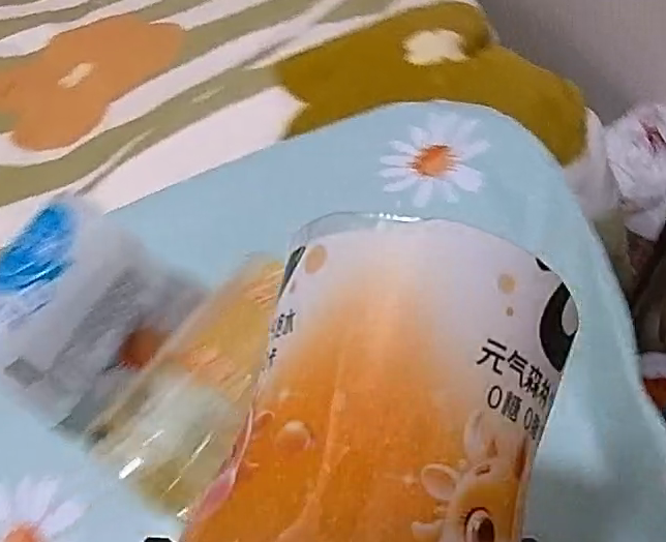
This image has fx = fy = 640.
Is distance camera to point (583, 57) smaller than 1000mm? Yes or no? yes
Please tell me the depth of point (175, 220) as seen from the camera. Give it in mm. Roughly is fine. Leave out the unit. 302
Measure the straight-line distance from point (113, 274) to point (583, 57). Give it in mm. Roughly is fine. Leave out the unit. 715
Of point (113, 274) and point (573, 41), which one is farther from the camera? point (573, 41)
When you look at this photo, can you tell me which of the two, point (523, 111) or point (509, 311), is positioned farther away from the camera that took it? point (523, 111)
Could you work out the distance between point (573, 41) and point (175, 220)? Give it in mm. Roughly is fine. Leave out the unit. 656
